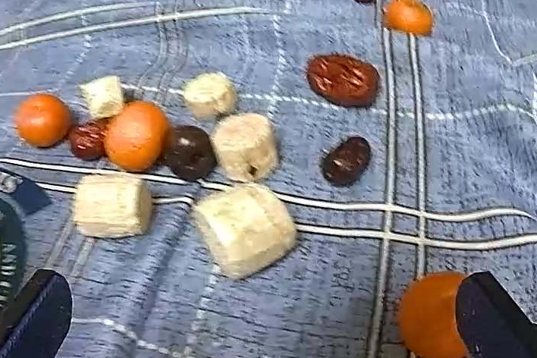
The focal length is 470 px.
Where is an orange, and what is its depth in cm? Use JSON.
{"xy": [427, 305], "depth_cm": 14.6}
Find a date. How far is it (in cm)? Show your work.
Pixel: (343, 79)
Opposite edges: (333, 103), (349, 56)
Size in pixels = sqrt((349 - 333)^2 + (103 - 56)^2) = 50 px
True size ≈ 2.7 cm
Distance from the camera = focal length * true size / size in pixels = 470 * 2.7 / 50 = 25.4 cm
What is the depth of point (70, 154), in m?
0.255
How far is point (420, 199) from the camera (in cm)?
20.7
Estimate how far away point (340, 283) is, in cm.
18.1
